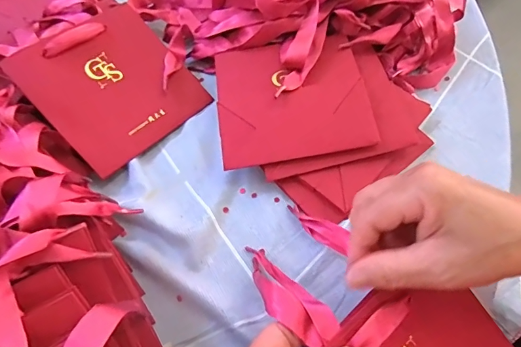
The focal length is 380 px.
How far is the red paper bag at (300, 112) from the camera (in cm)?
36.4
